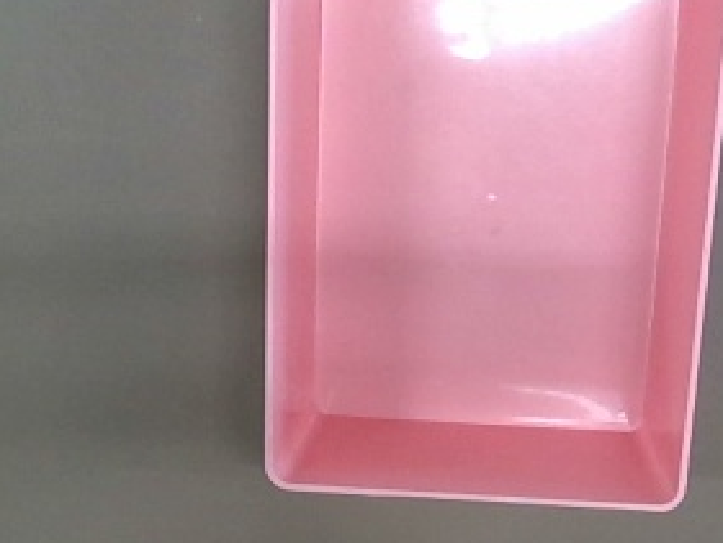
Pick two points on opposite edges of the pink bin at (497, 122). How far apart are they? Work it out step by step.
Actual size ≈ 24.6 cm
Opposite edges: (269, 198), (711, 219)
Apparent size = √((711 − 269)² + (219 − 198)²) = 442 px
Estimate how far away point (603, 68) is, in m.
0.615
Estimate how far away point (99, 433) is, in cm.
67.7
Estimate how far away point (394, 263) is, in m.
0.647
